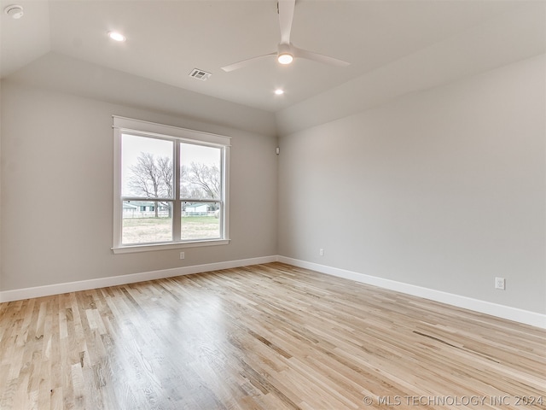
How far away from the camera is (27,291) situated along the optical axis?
3523mm

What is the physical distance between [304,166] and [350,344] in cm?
369

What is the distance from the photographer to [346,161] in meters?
4.69

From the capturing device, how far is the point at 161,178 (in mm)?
4711

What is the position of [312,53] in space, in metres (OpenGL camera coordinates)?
(0.37, 1.42, -2.52)

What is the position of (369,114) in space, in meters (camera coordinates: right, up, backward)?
(1.55, 1.44, -4.32)

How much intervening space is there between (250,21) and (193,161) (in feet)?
9.59

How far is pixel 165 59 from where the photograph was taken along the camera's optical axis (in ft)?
11.1

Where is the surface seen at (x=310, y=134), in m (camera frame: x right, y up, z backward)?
(0.75, 1.39, -5.32)

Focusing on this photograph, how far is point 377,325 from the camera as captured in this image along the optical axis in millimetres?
2795

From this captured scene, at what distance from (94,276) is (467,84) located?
5.67 metres

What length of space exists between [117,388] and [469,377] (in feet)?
7.99

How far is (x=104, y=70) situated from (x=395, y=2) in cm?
355

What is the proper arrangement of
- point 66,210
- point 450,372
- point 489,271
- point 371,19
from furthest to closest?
point 66,210 → point 489,271 → point 371,19 → point 450,372

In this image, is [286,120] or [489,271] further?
[286,120]

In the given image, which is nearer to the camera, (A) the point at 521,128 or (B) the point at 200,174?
(A) the point at 521,128

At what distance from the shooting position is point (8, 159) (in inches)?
135

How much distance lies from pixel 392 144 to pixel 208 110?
10.3 ft

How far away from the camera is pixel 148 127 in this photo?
4.48 meters

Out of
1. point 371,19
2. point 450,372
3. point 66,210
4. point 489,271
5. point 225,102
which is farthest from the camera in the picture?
point 225,102

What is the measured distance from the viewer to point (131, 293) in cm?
377

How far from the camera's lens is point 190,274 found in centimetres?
487

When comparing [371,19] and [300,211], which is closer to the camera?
[371,19]
